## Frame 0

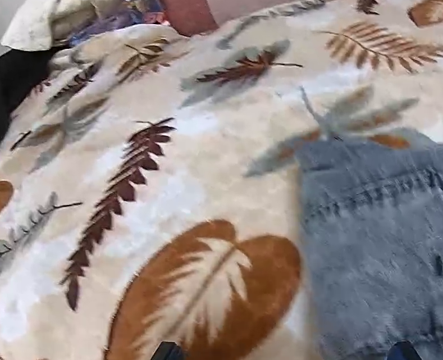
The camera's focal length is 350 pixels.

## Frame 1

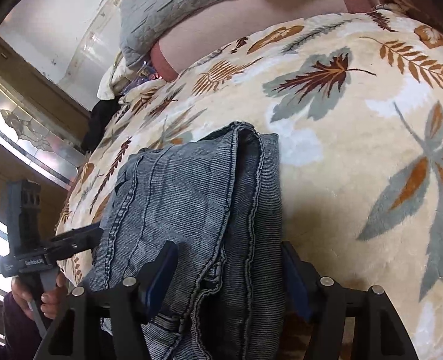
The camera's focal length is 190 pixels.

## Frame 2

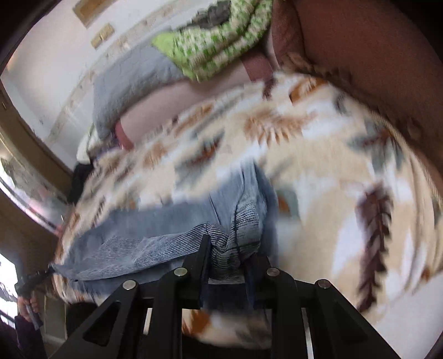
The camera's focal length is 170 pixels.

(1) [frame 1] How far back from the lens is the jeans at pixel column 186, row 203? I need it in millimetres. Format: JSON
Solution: {"value_mm": 131}
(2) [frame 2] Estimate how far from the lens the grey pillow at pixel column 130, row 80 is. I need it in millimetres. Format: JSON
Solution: {"value_mm": 529}
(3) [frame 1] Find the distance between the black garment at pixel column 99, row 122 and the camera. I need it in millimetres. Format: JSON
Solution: {"value_mm": 762}
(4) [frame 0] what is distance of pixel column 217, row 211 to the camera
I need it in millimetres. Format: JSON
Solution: {"value_mm": 265}
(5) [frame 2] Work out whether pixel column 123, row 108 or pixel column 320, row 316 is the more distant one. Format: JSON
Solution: {"value": "pixel column 123, row 108"}
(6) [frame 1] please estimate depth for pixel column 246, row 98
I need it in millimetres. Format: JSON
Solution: {"value_mm": 242}
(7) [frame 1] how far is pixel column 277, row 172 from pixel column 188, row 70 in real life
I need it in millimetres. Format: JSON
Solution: {"value_mm": 531}
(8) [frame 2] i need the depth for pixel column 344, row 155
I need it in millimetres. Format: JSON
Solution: {"value_mm": 209}
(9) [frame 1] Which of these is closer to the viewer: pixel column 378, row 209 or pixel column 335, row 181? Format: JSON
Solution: {"value": "pixel column 378, row 209"}
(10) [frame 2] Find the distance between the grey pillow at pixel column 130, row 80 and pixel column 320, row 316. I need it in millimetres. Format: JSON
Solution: {"value_mm": 855}
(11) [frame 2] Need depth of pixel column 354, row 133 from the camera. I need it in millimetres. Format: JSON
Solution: {"value_mm": 220}
